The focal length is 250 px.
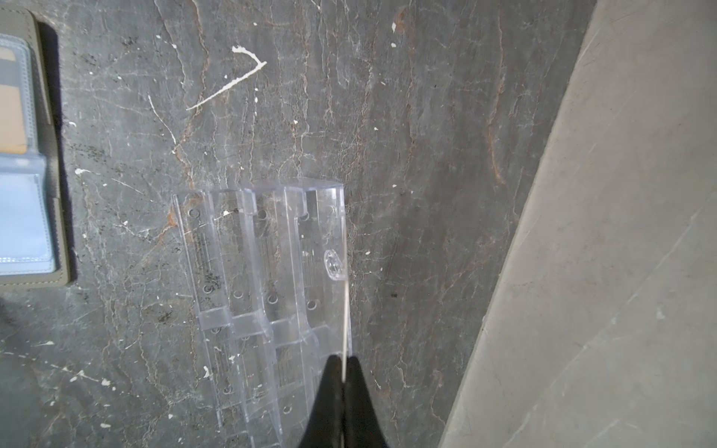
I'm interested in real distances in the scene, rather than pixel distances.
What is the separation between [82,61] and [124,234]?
107mm

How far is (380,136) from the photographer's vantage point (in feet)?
0.808

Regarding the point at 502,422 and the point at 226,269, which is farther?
the point at 502,422

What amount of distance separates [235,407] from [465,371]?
31.5 cm

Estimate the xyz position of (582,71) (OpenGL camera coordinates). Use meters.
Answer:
(0.323, 0.194, -0.341)

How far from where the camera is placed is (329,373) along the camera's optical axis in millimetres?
82

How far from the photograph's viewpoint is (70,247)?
6.85 inches

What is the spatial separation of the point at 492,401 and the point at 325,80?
1.457 feet

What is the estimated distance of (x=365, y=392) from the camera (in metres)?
0.074

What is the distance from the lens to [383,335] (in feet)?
0.977

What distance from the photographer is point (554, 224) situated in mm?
342

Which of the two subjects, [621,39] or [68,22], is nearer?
[68,22]

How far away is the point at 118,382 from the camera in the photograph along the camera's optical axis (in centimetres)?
20.1

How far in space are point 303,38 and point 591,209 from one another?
0.378 metres

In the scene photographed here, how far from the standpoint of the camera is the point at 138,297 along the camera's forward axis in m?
0.195

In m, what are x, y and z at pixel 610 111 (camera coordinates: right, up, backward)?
(0.335, 0.133, -0.317)

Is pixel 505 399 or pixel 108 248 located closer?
pixel 108 248
